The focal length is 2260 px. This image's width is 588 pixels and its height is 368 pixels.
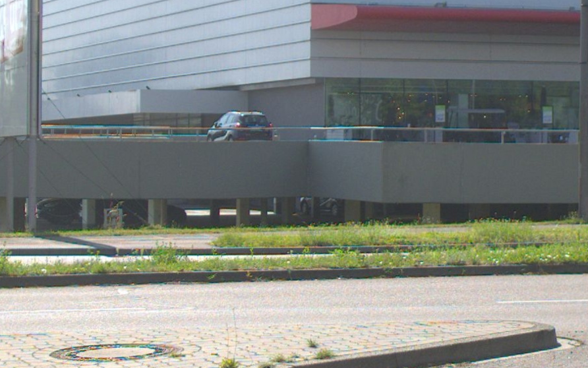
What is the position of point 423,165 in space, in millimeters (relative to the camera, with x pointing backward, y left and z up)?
(-47672, -2730, 386)

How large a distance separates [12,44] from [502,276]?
23.8 meters

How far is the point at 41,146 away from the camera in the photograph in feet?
164

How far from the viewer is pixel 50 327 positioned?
635 inches

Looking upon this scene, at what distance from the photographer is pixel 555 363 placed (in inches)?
536

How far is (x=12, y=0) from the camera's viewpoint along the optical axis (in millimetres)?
44920

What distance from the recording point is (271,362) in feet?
41.5

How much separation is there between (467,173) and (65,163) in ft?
29.3

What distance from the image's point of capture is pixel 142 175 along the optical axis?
50.1 meters

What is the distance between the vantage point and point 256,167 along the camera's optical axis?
51018mm

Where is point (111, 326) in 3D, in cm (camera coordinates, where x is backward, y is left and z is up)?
(-1617, 130, -101)

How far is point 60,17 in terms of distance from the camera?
135 feet

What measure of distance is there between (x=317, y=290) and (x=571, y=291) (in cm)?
228

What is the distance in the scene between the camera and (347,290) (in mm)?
20299

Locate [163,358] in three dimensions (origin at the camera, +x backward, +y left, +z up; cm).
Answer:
(-1299, 75, -100)

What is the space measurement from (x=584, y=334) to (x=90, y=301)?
5.29 m

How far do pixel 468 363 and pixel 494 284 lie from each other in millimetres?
7762
